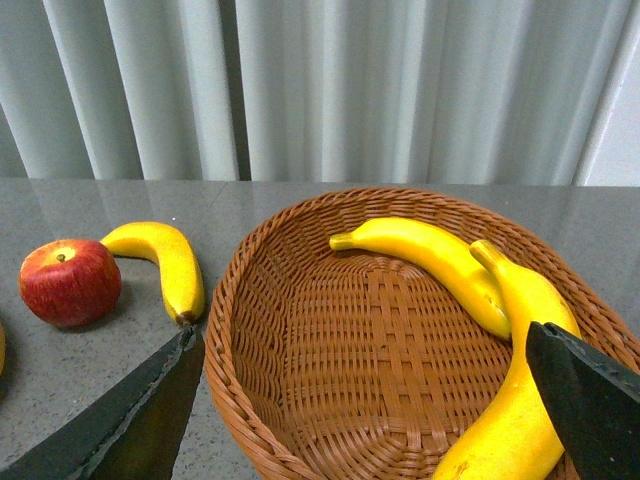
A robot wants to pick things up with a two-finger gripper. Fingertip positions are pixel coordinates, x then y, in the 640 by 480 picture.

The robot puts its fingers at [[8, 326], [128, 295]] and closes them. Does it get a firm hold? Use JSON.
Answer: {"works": false, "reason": "slips"}

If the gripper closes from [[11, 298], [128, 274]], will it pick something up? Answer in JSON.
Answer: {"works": true}

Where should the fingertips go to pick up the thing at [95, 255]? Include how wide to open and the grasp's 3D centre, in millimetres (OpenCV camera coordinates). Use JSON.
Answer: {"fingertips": [[16, 307], [119, 261]], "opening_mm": 83, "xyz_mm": [-206, 32, 329]}

